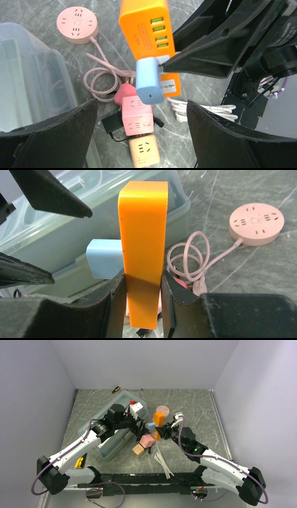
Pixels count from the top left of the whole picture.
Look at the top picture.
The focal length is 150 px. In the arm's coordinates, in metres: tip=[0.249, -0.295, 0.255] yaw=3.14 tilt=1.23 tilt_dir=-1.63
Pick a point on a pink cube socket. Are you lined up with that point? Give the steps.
Pink cube socket: at (137, 115)
Going straight down, the gripper lands at: (132, 119)
Offset right in the image ≈ 0.010 m
Offset up in the image ≈ 0.007 m
Image right, in the arm's axes = (cos(yaw), sin(yaw)) = (cos(3.14), sin(3.14)) = (-1.000, 0.002)
Image up, in the arm's axes = (-sin(yaw), cos(yaw)) = (-0.002, -1.000)
Move = offset right × image right + offset up × image up = 0.010 × (-1.000, 0.002) + 0.007 × (-0.002, -1.000) = (-0.010, -0.007) m
Target = tip + move = (0.249, -0.295) + (-0.010, -0.007) = (0.239, -0.302) m
Distance to move = √((-0.010)² + (-0.007)²) = 0.012 m
Lined up (within 0.02 m)? 0.012 < 0.02, so yes
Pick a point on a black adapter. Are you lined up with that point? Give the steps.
Black adapter: at (114, 124)
Going straight down, the gripper lands at: (132, 119)
Offset right in the image ≈ -0.037 m
Offset up in the image ≈ -0.005 m
Image right, in the arm's axes = (cos(yaw), sin(yaw)) = (cos(3.14), sin(3.14)) = (-1.000, 0.002)
Image up, in the arm's axes = (-sin(yaw), cos(yaw)) = (-0.002, -1.000)
Move = offset right × image right + offset up × image up = -0.037 × (-1.000, 0.002) + (-0.005) × (-0.002, -1.000) = (0.037, 0.005) m
Target = tip + move = (0.249, -0.295) + (0.037, 0.005) = (0.286, -0.290) m
Distance to move = √(0.037² + 0.005²) = 0.037 m
Lined up (within 0.02 m)? 0.037 ≥ 0.02, so no
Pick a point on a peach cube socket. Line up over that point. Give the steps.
Peach cube socket: at (144, 151)
Going straight down, the gripper lands at: (132, 119)
Offset right in the image ≈ 0.028 m
Offset up in the image ≈ -0.059 m
Image right, in the arm's axes = (cos(yaw), sin(yaw)) = (cos(3.14), sin(3.14)) = (-1.000, 0.002)
Image up, in the arm's axes = (-sin(yaw), cos(yaw)) = (-0.002, -1.000)
Move = offset right × image right + offset up × image up = 0.028 × (-1.000, 0.002) + (-0.059) × (-0.002, -1.000) = (-0.028, 0.059) m
Target = tip + move = (0.249, -0.295) + (-0.028, 0.059) = (0.221, -0.236) m
Distance to move = √((-0.028)² + 0.059²) = 0.065 m
Already lined up (within 0.02 m)? 0.065 ≥ 0.02, so no
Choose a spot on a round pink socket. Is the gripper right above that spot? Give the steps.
Round pink socket: at (77, 24)
Going straight down, the gripper lands at: (132, 119)
Offset right in the image ≈ -0.150 m
Offset up in the image ≈ 0.243 m
Image right, in the arm's axes = (cos(yaw), sin(yaw)) = (cos(3.14), sin(3.14)) = (-1.000, 0.002)
Image up, in the arm's axes = (-sin(yaw), cos(yaw)) = (-0.002, -1.000)
Move = offset right × image right + offset up × image up = -0.150 × (-1.000, 0.002) + 0.243 × (-0.002, -1.000) = (0.150, -0.243) m
Target = tip + move = (0.249, -0.295) + (0.150, -0.243) = (0.399, -0.538) m
Distance to move = √(0.150² + (-0.243)²) = 0.286 m
Lined up (within 0.02 m)? 0.286 ≥ 0.02, so no
